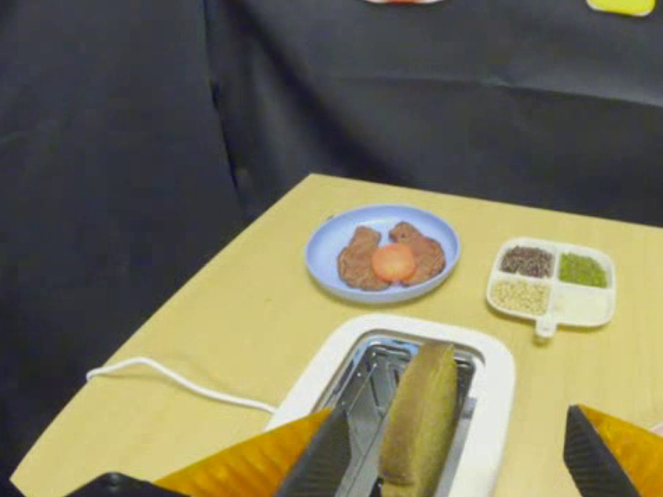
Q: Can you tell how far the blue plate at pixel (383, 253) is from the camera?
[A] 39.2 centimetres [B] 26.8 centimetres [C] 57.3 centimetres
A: C
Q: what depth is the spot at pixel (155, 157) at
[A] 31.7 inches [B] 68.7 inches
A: A
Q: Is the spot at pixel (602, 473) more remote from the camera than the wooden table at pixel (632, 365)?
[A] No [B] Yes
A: A
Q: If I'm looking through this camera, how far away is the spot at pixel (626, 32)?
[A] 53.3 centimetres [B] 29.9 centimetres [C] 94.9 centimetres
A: A
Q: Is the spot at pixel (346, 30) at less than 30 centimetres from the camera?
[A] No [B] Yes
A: A
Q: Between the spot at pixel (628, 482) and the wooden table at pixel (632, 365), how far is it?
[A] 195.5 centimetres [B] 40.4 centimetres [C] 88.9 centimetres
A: B
